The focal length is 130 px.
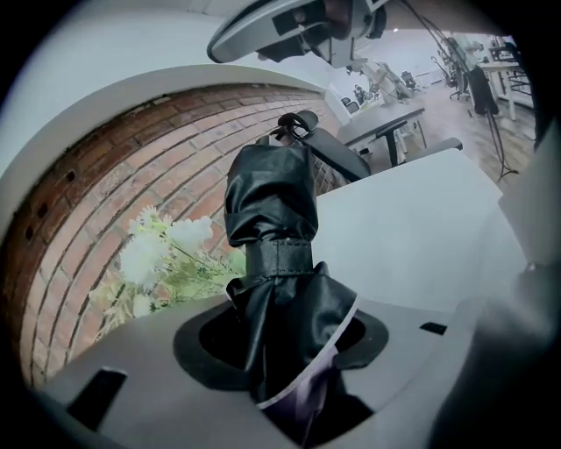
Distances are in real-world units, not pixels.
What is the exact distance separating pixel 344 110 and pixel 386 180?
2.590 m

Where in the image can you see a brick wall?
(106,210)

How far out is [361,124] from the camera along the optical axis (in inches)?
37.70

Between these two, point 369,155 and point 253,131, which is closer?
point 253,131

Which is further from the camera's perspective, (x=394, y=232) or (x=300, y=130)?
(x=300, y=130)

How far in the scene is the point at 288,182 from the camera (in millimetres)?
100

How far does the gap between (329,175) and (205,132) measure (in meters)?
0.789

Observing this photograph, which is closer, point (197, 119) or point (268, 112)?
point (197, 119)

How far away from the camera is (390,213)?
26.1cm

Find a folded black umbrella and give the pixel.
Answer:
(273, 210)

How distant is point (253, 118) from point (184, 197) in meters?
0.497

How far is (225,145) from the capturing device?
39.8 cm

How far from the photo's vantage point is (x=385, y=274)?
19.4 centimetres

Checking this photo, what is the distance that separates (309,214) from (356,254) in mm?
230

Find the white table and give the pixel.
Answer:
[421, 227]

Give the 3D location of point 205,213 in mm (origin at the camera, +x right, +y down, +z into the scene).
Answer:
(-195, -29, 320)

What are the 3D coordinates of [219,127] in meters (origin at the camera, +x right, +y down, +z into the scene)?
(-0.219, -0.351, 0.392)

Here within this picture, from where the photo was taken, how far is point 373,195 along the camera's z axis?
335 millimetres

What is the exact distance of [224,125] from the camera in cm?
40.8

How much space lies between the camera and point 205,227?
0.170m
